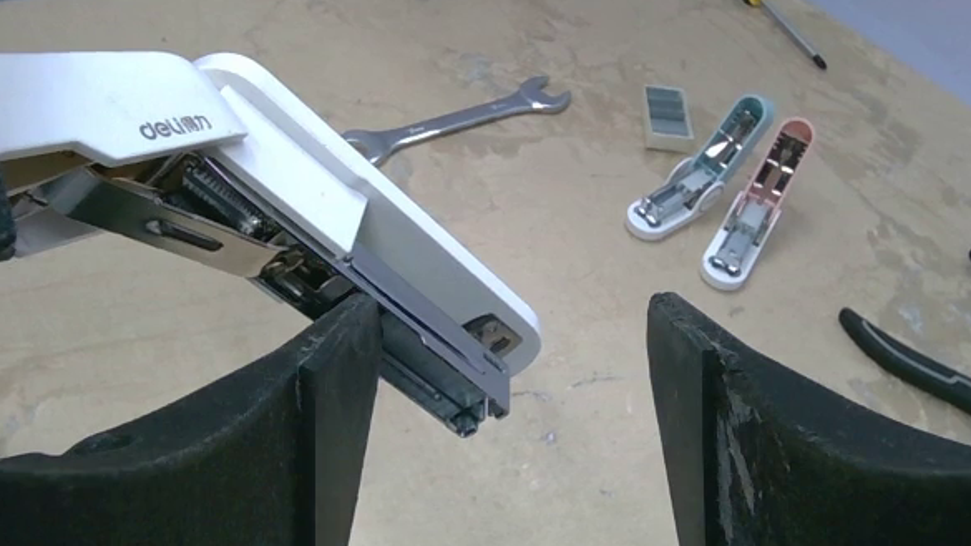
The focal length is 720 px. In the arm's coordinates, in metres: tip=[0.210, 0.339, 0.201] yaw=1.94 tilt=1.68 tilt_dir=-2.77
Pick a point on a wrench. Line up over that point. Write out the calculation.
Wrench: at (432, 128)
Where the gripper would land: (503, 367)
Gap right in the image: about -0.035 m
Gap up in the image: about 0.286 m
Image right, in the arm's axes = (cos(yaw), sin(yaw)) = (cos(1.94), sin(1.94)) = (-0.361, 0.933)
Image up, in the arm's axes = (-sin(yaw), cos(yaw)) = (-0.933, -0.361)
Move = gap right * image right + gap up * image up = -0.035 * (-0.361, 0.933) + 0.286 * (-0.933, -0.361) = (-0.254, -0.136) m
Goal = tip + move = (0.210, 0.339) + (-0.254, -0.136) = (-0.044, 0.203) m
Distance to move = sqrt((-0.254)^2 + (-0.136)^2) = 0.288 m
Lined up before moving (within 0.02 m)? 0.288 >= 0.02, so no
